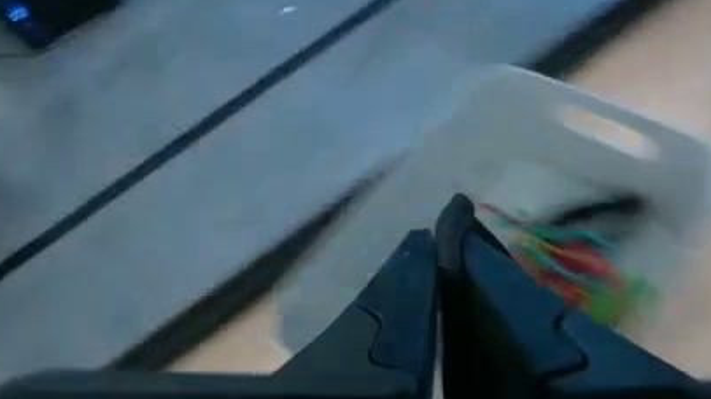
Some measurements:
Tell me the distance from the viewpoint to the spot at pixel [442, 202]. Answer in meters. 0.350m
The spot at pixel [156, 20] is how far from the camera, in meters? 2.132m
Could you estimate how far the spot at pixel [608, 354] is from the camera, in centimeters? 6.2cm
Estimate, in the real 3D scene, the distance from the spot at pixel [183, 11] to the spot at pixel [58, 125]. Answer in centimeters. 60.2cm
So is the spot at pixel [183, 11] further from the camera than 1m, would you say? Yes
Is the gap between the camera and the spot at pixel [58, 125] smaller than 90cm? No
